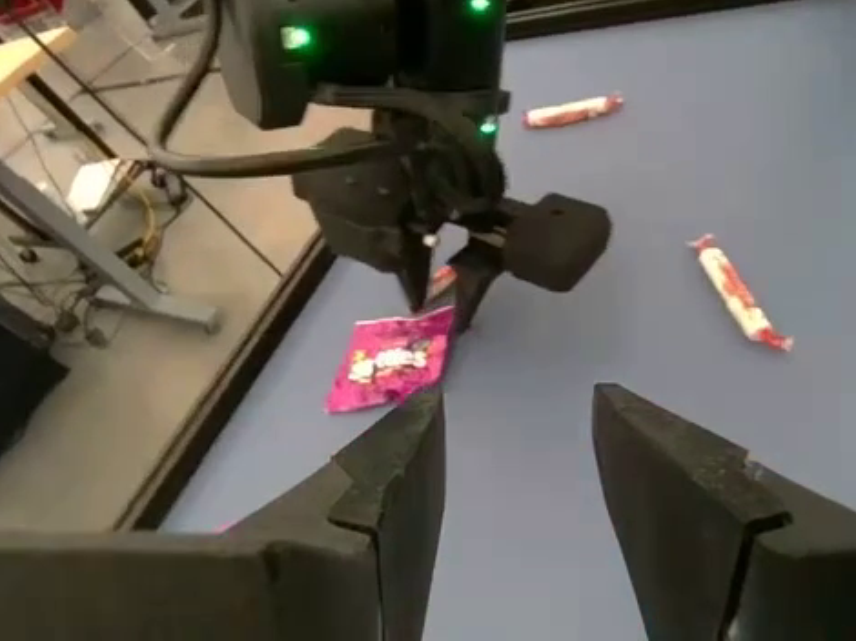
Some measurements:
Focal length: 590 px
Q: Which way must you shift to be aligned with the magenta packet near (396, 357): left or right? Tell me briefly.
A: I'm going with left.
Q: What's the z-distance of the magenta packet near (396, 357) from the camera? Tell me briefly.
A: Roughly 381mm from the viewpoint.
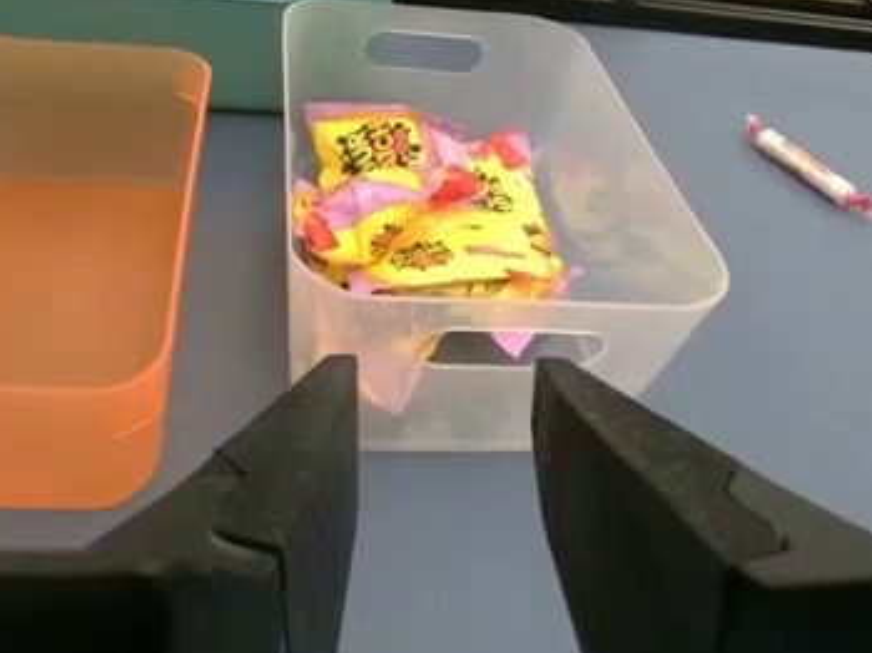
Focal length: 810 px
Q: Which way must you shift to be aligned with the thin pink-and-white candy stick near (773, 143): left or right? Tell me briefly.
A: I'm going with right.
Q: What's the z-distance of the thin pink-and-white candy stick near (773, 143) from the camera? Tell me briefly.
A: Roughly 472mm from the viewpoint.
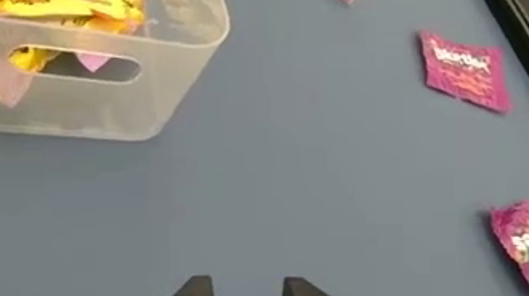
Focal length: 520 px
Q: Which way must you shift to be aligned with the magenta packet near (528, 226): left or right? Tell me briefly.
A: I'm going with right.
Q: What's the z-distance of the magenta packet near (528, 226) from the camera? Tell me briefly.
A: Roughly 367mm from the viewpoint.
